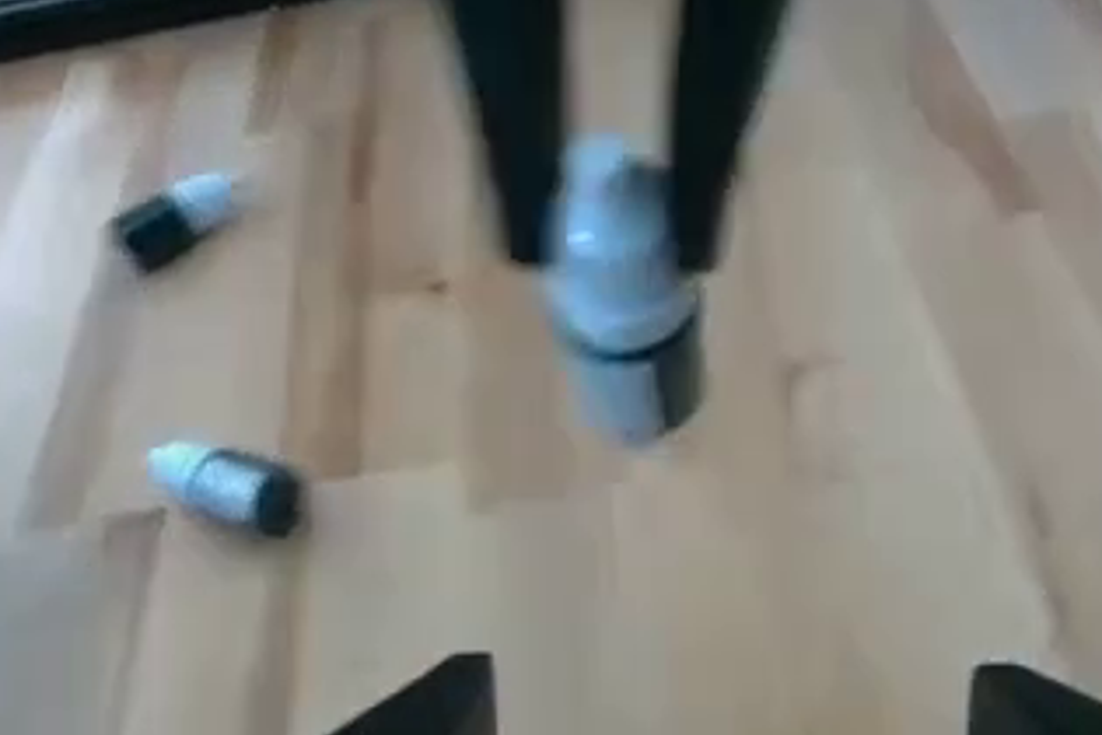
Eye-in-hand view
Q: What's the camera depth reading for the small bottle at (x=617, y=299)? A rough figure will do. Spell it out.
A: Five inches.
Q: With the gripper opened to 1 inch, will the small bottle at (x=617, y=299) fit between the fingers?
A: Yes.
